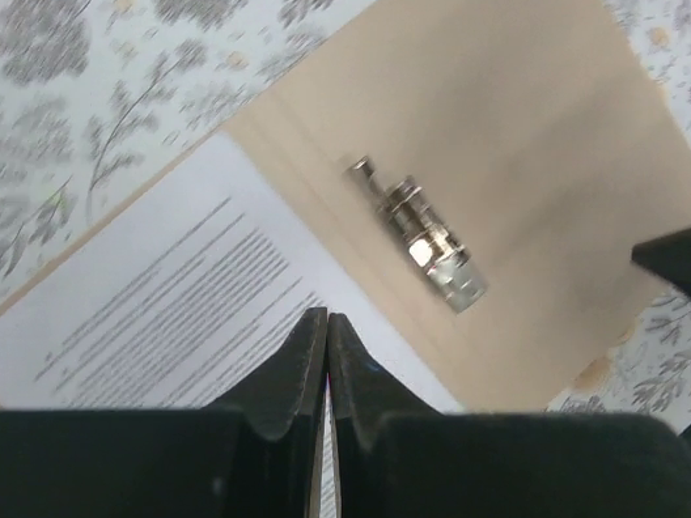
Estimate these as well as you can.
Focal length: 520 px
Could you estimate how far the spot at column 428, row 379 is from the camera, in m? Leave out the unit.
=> 0.368
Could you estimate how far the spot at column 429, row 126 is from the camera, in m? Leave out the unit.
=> 0.353
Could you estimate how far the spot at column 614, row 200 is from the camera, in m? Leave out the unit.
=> 0.394
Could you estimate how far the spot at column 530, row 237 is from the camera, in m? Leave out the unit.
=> 0.379
